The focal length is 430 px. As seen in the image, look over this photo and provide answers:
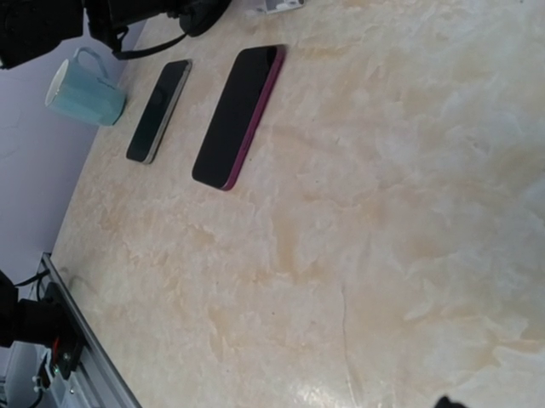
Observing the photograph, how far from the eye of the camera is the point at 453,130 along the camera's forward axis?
25.4cm

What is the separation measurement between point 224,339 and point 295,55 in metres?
0.260

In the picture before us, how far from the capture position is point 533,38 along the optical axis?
9.01 inches

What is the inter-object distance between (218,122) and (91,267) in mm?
300

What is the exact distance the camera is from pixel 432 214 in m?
0.249

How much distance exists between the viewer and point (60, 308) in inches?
23.46

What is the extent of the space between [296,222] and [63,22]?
234 millimetres

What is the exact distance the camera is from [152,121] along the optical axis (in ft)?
1.810

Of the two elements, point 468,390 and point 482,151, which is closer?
point 468,390

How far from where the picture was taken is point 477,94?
0.248 metres

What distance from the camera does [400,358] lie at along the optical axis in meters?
0.235

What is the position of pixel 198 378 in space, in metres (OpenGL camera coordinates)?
(-0.059, -0.149, -0.353)

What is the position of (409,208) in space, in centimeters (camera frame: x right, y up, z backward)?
(8.7, -0.3, -26.2)

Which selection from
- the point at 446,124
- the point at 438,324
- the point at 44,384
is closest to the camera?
the point at 438,324

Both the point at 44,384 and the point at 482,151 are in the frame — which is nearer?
the point at 482,151

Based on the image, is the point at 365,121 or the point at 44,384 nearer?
the point at 365,121

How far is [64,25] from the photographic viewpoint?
0.297 metres

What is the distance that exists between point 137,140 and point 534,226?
0.488m

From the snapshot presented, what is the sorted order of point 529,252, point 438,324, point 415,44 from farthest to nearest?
point 415,44 > point 438,324 > point 529,252

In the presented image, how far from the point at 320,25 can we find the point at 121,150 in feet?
1.230

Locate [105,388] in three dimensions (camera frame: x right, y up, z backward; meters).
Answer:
(-0.188, -0.212, -0.462)

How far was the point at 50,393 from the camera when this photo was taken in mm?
566

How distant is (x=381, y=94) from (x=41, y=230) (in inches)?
27.35
